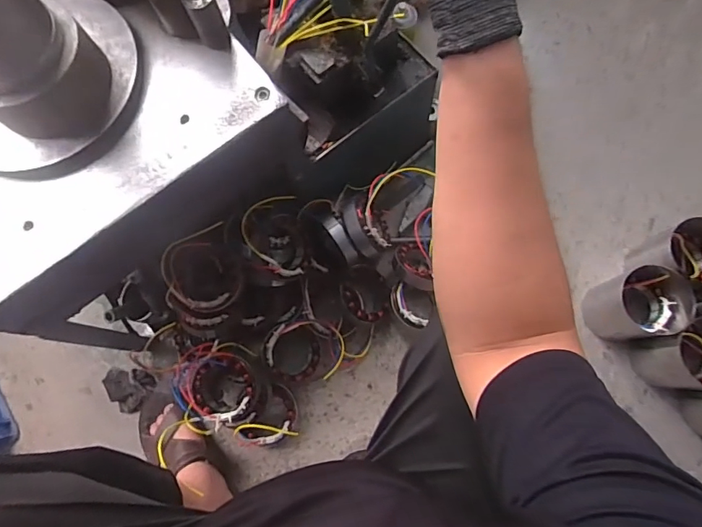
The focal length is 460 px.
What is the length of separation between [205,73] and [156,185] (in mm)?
165

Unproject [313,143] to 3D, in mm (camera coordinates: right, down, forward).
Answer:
(-62, -199, 768)

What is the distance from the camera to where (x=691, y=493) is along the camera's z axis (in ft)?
0.828

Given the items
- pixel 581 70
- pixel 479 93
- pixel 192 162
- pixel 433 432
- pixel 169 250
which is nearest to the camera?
pixel 479 93

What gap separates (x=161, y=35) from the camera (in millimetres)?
616

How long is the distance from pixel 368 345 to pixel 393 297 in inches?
4.88

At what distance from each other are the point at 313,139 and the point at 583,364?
0.563 meters

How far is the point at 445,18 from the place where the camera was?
0.298 meters

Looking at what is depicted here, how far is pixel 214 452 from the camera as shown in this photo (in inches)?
34.59

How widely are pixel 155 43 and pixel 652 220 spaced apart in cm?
95.8

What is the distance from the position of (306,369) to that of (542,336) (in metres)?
0.623

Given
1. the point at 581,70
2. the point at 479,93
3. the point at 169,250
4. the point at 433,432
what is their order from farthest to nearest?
the point at 581,70, the point at 169,250, the point at 433,432, the point at 479,93

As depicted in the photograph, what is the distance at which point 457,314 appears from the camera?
387mm

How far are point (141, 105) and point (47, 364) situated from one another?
2.127 ft

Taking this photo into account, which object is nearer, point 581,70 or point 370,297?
point 370,297

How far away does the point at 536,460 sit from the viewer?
0.312 meters

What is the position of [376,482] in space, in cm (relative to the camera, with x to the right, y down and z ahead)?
(2.3, 19.4, 41.4)

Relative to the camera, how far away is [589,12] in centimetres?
106.1

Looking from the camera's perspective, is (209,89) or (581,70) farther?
(581,70)

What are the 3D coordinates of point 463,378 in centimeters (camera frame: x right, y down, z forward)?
(9.7, 9.9, 39.9)

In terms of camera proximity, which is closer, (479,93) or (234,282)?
(479,93)

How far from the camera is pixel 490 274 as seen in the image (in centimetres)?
35.3

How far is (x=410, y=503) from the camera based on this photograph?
357mm
